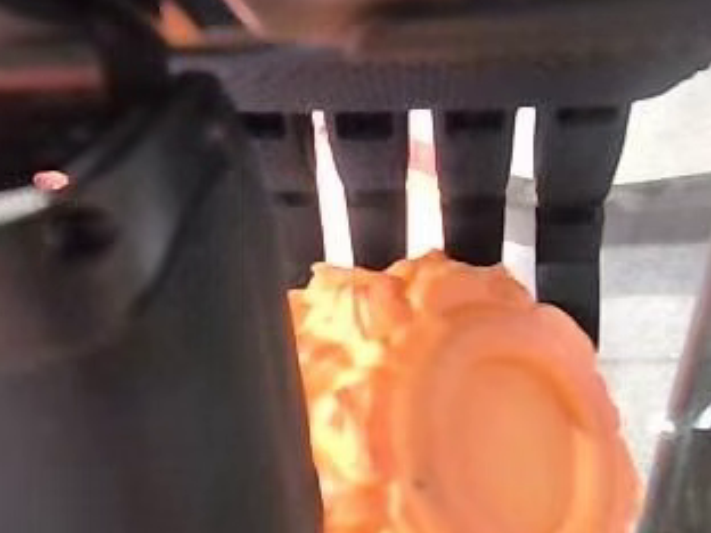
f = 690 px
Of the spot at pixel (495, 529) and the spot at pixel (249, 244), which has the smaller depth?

The spot at pixel (249, 244)

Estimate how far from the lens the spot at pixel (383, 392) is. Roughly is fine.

9 cm

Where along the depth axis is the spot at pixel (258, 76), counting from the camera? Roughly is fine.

7 cm

